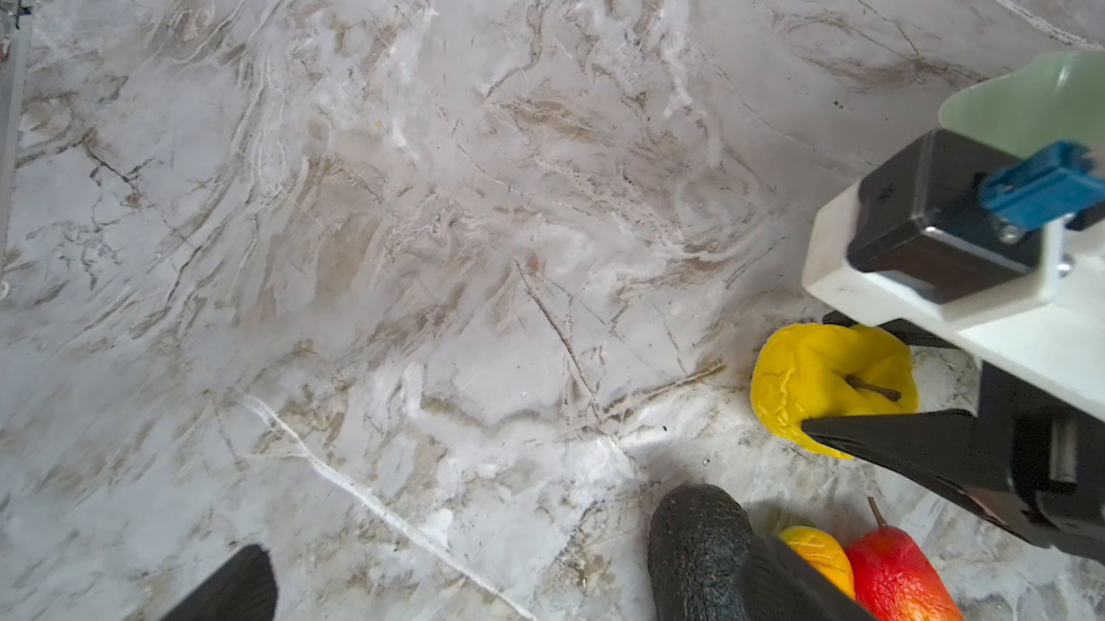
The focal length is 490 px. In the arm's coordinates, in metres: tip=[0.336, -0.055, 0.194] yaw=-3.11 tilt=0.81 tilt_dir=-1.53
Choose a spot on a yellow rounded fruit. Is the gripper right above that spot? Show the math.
Yellow rounded fruit: at (815, 542)
Going straight down, the gripper lands at: (505, 506)
Gap right in the image ~ 0.154 m
Gap up in the image ~ -0.015 m
Image right, in the arm's axes = (cos(yaw), sin(yaw)) = (cos(-3.11), sin(-3.11)) = (-1.000, -0.032)
Image up, in the arm's axes = (-sin(yaw), cos(yaw)) = (0.032, -1.000)
Move = gap right * image right + gap up * image up = 0.154 * (-1.000, -0.032) + (-0.015) * (0.032, -1.000) = (-0.154, 0.010) m
Target = tip + move = (0.336, -0.055) + (-0.154, 0.010) = (0.182, -0.045) m
Distance to move = sqrt((-0.154)**2 + 0.010**2) = 0.154 m
Lined up (within 0.02 m)? 0.154 >= 0.02, so no
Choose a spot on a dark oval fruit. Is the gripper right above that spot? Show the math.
Dark oval fruit: at (700, 527)
Going straight down, the gripper lands at: (505, 506)
Gap right in the image ~ 0.091 m
Gap up in the image ~ -0.007 m
Image right, in the arm's axes = (cos(yaw), sin(yaw)) = (cos(-3.11), sin(-3.11)) = (-1.000, -0.032)
Image up, in the arm's axes = (-sin(yaw), cos(yaw)) = (0.032, -1.000)
Move = gap right * image right + gap up * image up = 0.091 * (-1.000, -0.032) + (-0.007) * (0.032, -1.000) = (-0.091, 0.004) m
Target = tip + move = (0.336, -0.055) + (-0.091, 0.004) = (0.245, -0.051) m
Distance to move = sqrt((-0.091)**2 + 0.004**2) = 0.091 m
Lined up (within 0.02 m)? 0.091 >= 0.02, so no
